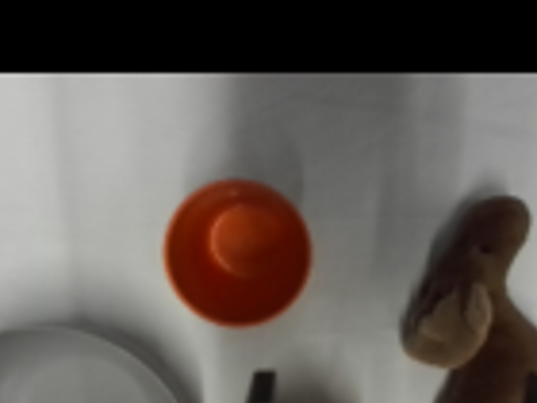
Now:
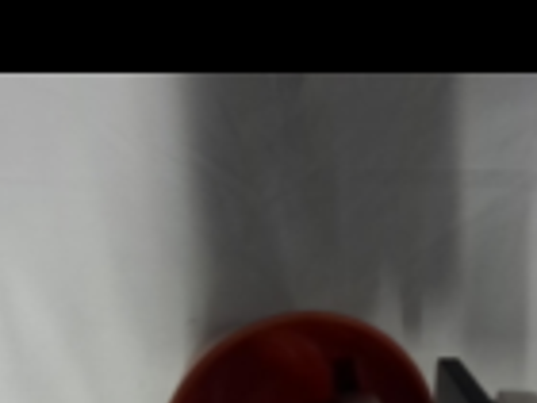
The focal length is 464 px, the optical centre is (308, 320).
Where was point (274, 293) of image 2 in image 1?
[259, 168]
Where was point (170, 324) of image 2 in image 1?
[193, 181]
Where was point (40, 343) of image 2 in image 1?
[110, 184]
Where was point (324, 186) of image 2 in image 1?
[296, 102]
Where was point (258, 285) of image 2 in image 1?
[250, 162]
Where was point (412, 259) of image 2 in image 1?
[347, 155]
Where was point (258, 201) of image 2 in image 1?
[255, 107]
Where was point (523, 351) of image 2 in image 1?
[413, 224]
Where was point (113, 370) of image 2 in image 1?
[154, 207]
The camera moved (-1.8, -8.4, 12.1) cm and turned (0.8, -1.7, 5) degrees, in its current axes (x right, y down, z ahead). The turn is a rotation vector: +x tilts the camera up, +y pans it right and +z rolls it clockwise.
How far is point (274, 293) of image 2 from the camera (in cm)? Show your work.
Match in image 1: (259, 168)
Lens distortion: small
Corrected for the turn = (259, 168) rotated by (-0.8, 1.7, -5) degrees = (260, 180)
Shift in y = 180 - 293 = -113 px
Pixels from centre = 180 - 320 = -140 px
Depth = (focal length * move down - pixels from centre * move ahead) / shift = (464 * (-8.4) - (-140) * 12.1) / (-113) = (-3897.6 - (-1694)) / (-113) = -2203.6 / (-113) = 19.5 cm
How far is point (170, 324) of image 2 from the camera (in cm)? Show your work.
Match in image 1: (193, 181)
Lens distortion: small
Corrected for the turn = (193, 181) rotated by (-0.8, 1.7, -5) degrees = (197, 199)
Shift in y = 199 - 324 = -125 px
Pixels from centre = 199 - 320 = -121 px
Depth = (focal length * move down - pixels from centre * move ahead) / shift = (464 * (-8.4) - (-121) * 12.1) / (-125) = (-3897.6 - (-1464.1)) / (-125) = -2433.5 / (-125) = 19.5 cm
